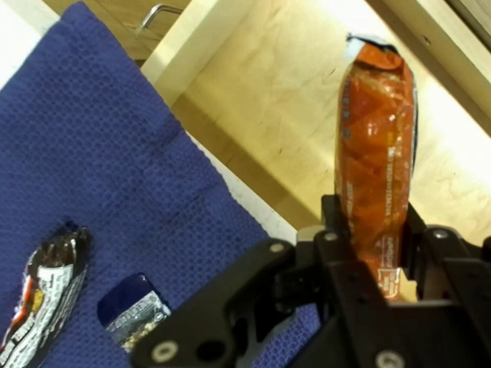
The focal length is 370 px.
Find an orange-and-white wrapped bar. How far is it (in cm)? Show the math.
Location: (376, 138)
Endpoints: (335, 165), (413, 170)
Span in the image = √((413 − 335)² + (170 − 165)²) = 78 px
True span ≈ 2.9 cm
Depth = focal length × true span / span in the image = 370 × 2.9 / 78 = 13.8 cm
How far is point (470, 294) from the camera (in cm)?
8.9
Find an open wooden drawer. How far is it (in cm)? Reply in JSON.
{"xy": [272, 102], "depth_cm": 34.7}
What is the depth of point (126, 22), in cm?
39.3
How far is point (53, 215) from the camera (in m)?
0.221
